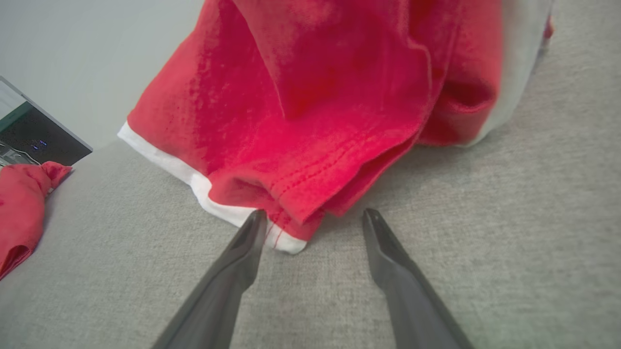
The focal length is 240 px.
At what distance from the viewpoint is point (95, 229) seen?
19.4 cm

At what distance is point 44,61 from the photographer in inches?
25.97

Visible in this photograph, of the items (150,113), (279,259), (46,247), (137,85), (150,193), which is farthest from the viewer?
(137,85)

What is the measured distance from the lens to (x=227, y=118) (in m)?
0.136

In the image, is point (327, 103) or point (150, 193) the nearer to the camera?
point (327, 103)

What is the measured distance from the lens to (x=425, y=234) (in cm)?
9.0

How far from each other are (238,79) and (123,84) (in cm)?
81.1

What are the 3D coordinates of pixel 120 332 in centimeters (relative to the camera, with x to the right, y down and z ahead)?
(-9.7, 7.1, 11.8)

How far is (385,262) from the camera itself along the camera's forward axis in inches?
3.06

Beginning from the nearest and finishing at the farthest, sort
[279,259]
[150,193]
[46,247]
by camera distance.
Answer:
[279,259]
[150,193]
[46,247]

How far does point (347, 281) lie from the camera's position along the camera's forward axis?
0.088m

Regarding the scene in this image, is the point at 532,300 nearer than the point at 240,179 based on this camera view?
Yes

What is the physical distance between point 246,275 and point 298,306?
0.025m

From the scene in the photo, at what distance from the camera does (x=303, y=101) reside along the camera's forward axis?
0.116 metres

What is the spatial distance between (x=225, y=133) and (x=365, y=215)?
9.4 cm

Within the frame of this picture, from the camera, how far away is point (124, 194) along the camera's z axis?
21.6cm

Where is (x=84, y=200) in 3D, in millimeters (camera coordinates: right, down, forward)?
(-244, 8, 251)

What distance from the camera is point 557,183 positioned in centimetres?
8.2

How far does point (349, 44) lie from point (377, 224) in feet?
0.235

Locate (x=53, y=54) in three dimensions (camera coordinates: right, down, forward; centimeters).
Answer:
(-70.1, -38.1, 61.2)

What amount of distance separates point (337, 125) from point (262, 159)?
0.043m

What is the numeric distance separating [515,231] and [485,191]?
2.0 cm
